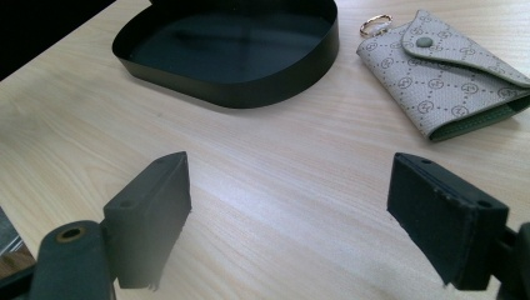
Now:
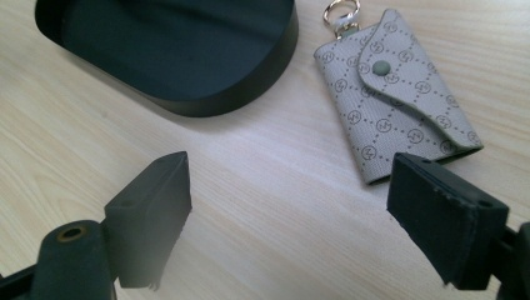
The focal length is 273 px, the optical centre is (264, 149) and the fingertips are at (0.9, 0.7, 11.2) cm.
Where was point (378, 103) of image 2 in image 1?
[426, 69]
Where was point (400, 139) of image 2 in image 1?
[455, 92]
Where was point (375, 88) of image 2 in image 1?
[422, 55]
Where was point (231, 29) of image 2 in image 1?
[278, 46]
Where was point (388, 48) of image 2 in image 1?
[426, 31]
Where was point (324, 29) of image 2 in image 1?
[362, 39]
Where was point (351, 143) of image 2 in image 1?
[405, 106]
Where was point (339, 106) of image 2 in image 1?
[387, 80]
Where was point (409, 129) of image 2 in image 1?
[462, 84]
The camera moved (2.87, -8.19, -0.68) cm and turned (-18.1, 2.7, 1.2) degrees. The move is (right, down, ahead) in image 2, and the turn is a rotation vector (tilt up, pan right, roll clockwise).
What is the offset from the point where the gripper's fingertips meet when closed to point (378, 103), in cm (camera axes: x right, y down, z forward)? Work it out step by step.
Match in image 1: (426, 69)
Lens distortion: small
Without the rotation = (426, 69) rotated by (18.1, -2.7, -1.2) degrees = (431, -38)
Disparity in y = -38 - 103 = -141 px
Pixels from centre = -38 - 149 = -187 px
Depth = (focal length * move down - pixels from centre * move ahead) / disparity = (273 * (-8.19) - (-187) * (-0.68)) / (-141) = (-2235.87 - 127.16) / (-141) = -2363.03 / (-141) = 16.8 cm
Right of the camera = (x - centre x) * depth / focal length = (378 - 264) * 16.8 / 273 = 7.0 cm
Down from the camera = (y - centre y) * depth / focal length = (103 - 149) * 16.8 / 273 = -2.8 cm
From the fingertips = (right, down, depth) - fingertips = (7.0, -2.8, 16.8) - (0.9, 0.7, 11.2) = (6.1, -3.5, 5.6) cm
Is that point where the fingertips would close? no
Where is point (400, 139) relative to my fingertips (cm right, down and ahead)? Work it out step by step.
Match in image 1: (455, 92)
Lens distortion: small
Without the rotation = (455, 92) rotated by (18.1, -2.7, -1.2) degrees = (457, -9)
Disparity in y = -9 - 139 = -148 px
Pixels from centre = -9 - 149 = -158 px
Depth = (focal length * move down - pixels from centre * move ahead) / disparity = (273 * (-8.19) - (-158) * (-0.68)) / (-148) = (-2235.87 - 107.44) / (-148) = -2343.31 / (-148) = 15.8 cm
Right of the camera = (x - centre x) * depth / focal length = (400 - 264) * 15.8 / 273 = 7.9 cm
Down from the camera = (y - centre y) * depth / focal length = (139 - 149) * 15.8 / 273 = -0.6 cm
From the fingertips = (right, down, depth) - fingertips = (7.9, -0.6, 15.8) - (0.9, 0.7, 11.2) = (7.0, -1.3, 4.6) cm
Is that point where the fingertips would close? no
